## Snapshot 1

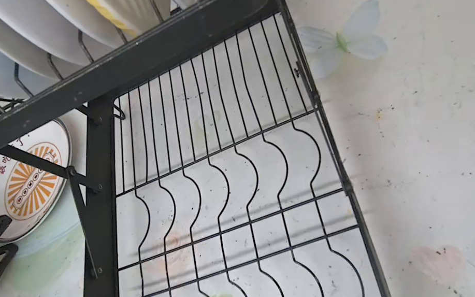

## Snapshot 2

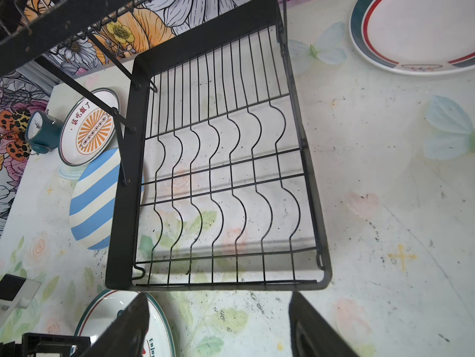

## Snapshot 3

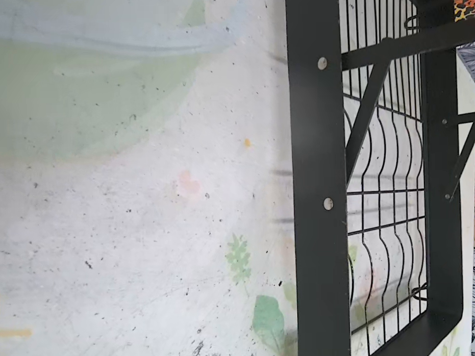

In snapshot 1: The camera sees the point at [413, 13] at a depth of 0.399 m.
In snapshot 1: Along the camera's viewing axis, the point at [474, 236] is 0.298 m out.
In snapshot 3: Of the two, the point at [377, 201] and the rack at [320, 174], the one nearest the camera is the rack at [320, 174].
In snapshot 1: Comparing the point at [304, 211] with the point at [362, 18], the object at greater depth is the point at [362, 18].
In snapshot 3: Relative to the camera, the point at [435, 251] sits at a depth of 0.421 m.
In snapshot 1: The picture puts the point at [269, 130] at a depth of 0.408 m.
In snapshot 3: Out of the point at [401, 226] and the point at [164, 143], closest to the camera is the point at [164, 143].
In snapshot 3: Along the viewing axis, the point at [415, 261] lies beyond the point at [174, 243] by 0.194 m.
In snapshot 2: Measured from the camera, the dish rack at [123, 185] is 0.307 m away.
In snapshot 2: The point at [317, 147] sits 0.307 m from the camera.
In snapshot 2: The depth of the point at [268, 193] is 0.297 m.
